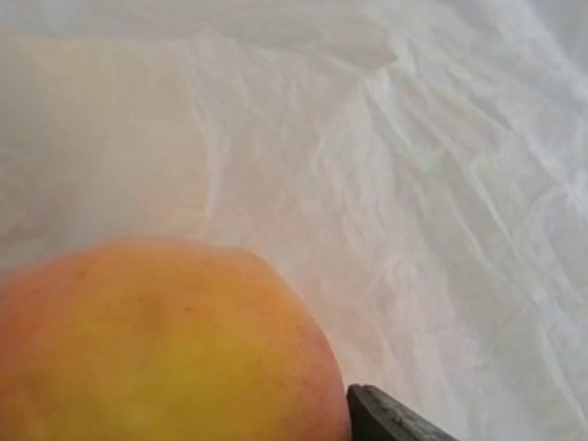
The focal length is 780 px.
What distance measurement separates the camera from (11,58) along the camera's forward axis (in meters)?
0.17

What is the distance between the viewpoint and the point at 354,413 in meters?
0.14

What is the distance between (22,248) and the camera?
169 mm

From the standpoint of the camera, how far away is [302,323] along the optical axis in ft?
0.43

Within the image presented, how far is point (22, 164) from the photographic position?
172 millimetres

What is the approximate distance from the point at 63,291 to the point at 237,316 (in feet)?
0.09

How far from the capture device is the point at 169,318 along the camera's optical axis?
0.377 feet

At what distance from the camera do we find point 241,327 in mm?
119

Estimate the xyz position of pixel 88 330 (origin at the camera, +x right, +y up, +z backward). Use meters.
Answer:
(-0.030, -0.016, -0.111)

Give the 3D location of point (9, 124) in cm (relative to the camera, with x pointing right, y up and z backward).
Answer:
(-6.5, 2.2, -17.2)

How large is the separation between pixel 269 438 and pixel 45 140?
98 millimetres

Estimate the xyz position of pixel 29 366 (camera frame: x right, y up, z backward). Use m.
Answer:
(-0.039, -0.021, -0.108)

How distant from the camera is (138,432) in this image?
105 millimetres

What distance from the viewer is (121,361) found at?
4.29 inches
